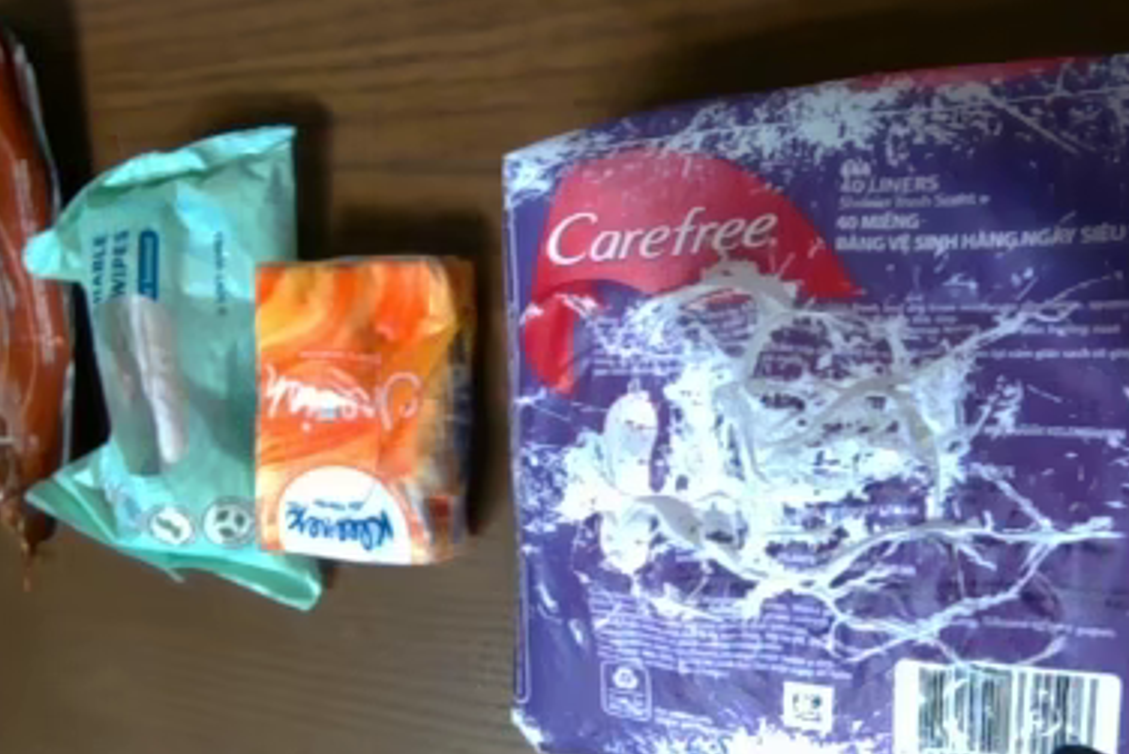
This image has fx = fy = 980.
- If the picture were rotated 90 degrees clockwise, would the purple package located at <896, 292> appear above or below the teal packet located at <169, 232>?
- Below.
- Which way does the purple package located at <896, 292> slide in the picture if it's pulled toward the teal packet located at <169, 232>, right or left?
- Left.
